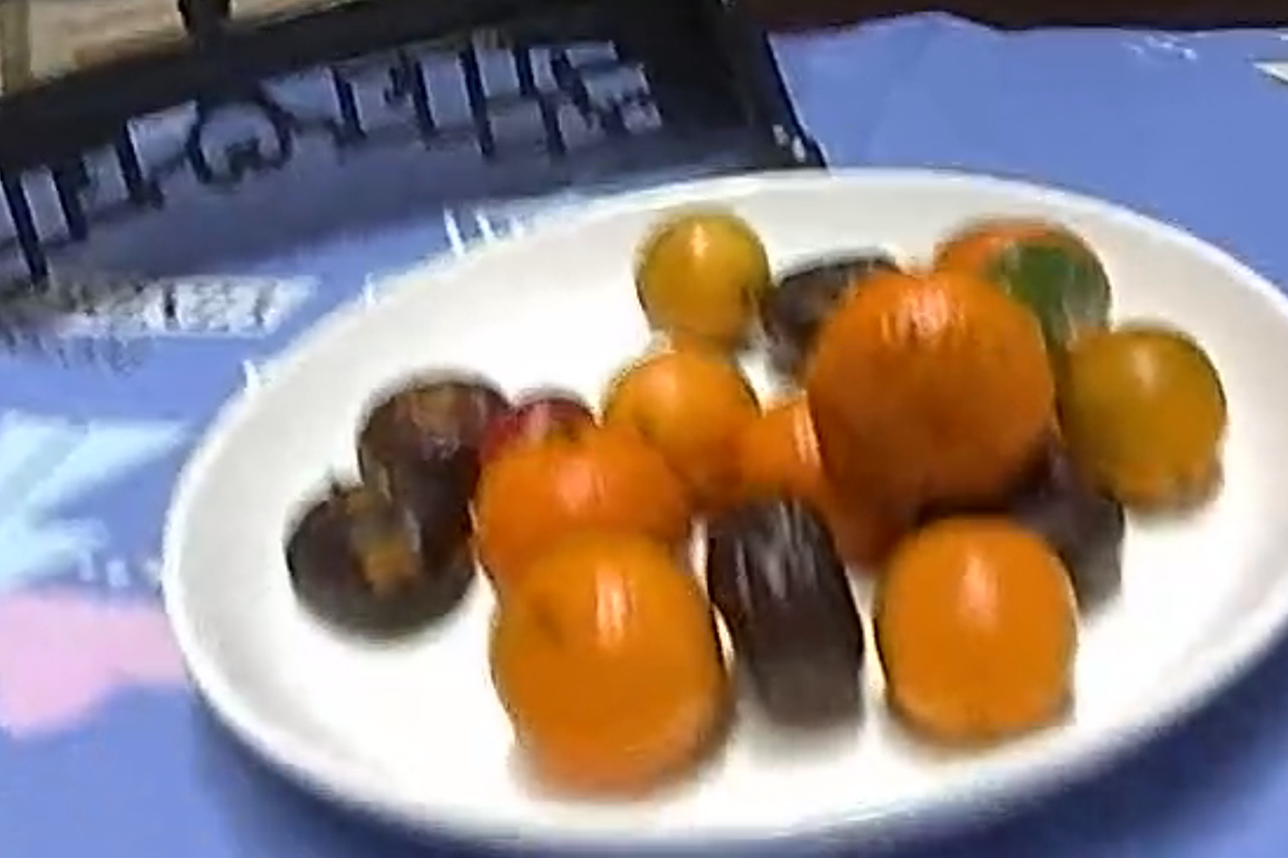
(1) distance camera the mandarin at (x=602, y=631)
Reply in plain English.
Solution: Judging by eye, the mandarin at (x=602, y=631) is 23.8 centimeters from the camera.
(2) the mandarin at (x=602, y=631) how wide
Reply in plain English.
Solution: A grasp on the mandarin at (x=602, y=631) requires a jaw opening of about 4.0 centimeters.
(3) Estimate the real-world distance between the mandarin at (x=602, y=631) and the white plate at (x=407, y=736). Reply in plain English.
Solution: A straight line from the mandarin at (x=602, y=631) to the white plate at (x=407, y=736) would be 5.8 centimeters long.
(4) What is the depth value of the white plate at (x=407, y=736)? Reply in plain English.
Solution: The camera is separated from the white plate at (x=407, y=736) by 26.8 centimeters.
